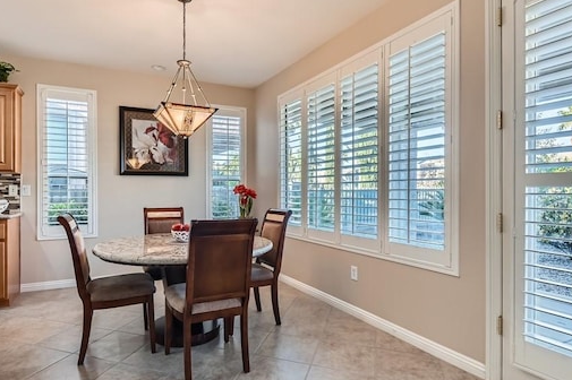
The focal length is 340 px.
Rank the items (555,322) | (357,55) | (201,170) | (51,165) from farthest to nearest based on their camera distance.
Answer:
(201,170) > (51,165) > (357,55) > (555,322)

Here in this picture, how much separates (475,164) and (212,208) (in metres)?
3.40

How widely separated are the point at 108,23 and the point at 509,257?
3567 mm

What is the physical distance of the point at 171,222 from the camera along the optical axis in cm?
355

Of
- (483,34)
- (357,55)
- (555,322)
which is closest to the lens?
(555,322)

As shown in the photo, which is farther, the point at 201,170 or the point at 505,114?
the point at 201,170

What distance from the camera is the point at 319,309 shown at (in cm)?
334

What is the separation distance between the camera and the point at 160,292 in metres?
3.79

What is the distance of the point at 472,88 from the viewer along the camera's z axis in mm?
2253

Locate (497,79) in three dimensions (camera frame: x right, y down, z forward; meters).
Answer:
(1.22, -0.64, 2.12)

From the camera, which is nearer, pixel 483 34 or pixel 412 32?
pixel 483 34

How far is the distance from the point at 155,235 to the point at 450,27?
9.13 feet

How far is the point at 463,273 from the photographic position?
2295 millimetres

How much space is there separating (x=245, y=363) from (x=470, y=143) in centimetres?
198

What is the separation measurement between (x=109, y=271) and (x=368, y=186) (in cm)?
331

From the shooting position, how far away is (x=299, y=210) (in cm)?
404

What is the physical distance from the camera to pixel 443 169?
244 cm

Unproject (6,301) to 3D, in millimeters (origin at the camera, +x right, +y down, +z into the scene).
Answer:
(-2761, 1101, 3145)

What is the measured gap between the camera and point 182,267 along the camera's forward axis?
9.19 feet

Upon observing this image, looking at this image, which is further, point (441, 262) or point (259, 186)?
point (259, 186)

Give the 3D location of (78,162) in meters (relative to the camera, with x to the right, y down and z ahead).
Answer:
(-2.48, -0.33, 3.91)

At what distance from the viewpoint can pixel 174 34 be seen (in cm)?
328

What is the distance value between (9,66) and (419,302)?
4541 mm
